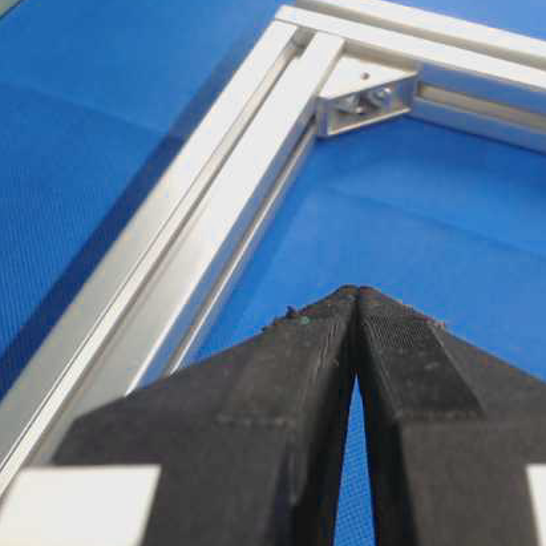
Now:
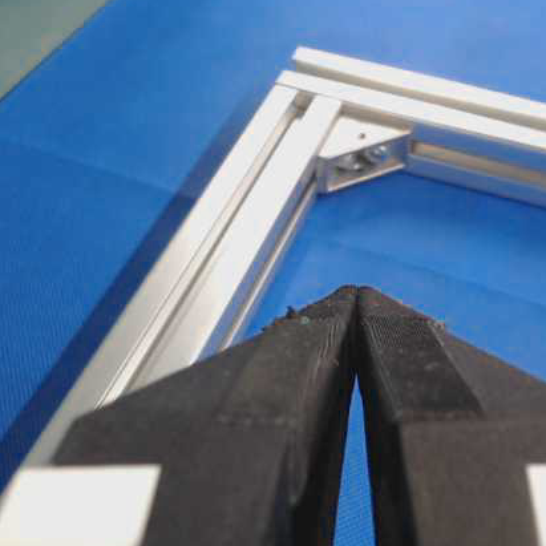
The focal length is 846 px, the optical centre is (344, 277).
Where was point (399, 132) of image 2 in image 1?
[405, 73]
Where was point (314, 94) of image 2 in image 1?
[314, 31]
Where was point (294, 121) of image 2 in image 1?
[292, 59]
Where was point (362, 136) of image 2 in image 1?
[365, 76]
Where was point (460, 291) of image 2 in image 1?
[466, 242]
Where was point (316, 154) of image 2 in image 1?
[316, 95]
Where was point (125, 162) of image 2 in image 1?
[113, 101]
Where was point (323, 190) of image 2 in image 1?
[323, 134]
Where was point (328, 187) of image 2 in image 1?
[328, 131]
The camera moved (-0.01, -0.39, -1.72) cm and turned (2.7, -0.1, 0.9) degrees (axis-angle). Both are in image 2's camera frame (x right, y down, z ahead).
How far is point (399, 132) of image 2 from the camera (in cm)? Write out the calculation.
In image 1: (405, 73)
Lens distortion: small
Without the rotation = (405, 73) rotated by (-2.7, 0.1, -0.9) degrees = (403, 114)
Shift in y = 114 − 132 = -18 px
Pixels from centre = 114 − 277 = -163 px
Depth = (focal length × move down − pixels from centre × move ahead) ÷ shift = (846 × (-0.39) − (-163) × (-1.72)) ÷ (-18) = (-329.94 − 280.36) ÷ (-18) = -610.3 ÷ (-18) = 33.9 cm
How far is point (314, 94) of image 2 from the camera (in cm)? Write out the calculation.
In image 1: (314, 31)
Lens distortion: small
Without the rotation = (314, 31) rotated by (-2.7, 0.1, -0.9) degrees = (312, 74)
Shift in y = 74 − 94 = -20 px
Pixels from centre = 74 − 277 = -203 px
Depth = (focal length × move down − pixels from centre × move ahead) ÷ shift = (846 × (-0.39) − (-203) × (-1.72)) ÷ (-20) = (-329.94 − 349.16) ÷ (-20) = -679.1 ÷ (-20) = 34.0 cm
